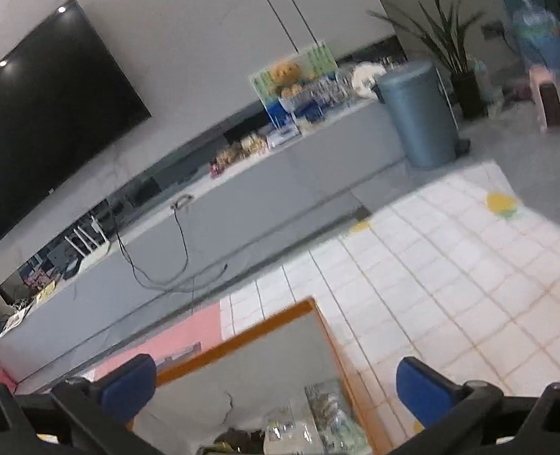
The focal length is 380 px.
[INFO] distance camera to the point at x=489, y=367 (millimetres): 288
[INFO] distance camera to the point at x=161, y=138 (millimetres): 1655
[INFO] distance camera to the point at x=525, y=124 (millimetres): 1335
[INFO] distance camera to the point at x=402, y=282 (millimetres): 440
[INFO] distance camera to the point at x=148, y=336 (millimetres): 1461
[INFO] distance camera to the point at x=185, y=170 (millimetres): 1760
